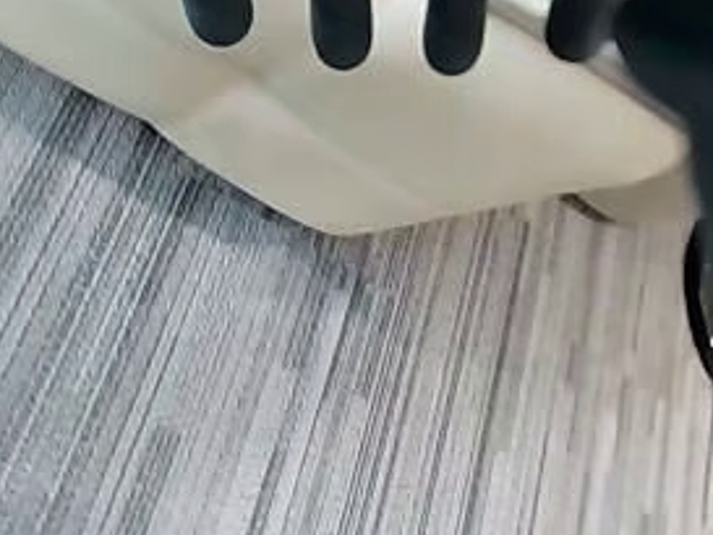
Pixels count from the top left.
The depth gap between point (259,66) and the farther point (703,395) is 71.3 cm.
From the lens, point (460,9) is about 15.9 cm away.
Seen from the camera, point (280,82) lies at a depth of 54.6 cm.
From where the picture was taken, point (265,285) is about 81.7 cm away.
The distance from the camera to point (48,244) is 71.0 cm.
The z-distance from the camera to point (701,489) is 122.9 cm.
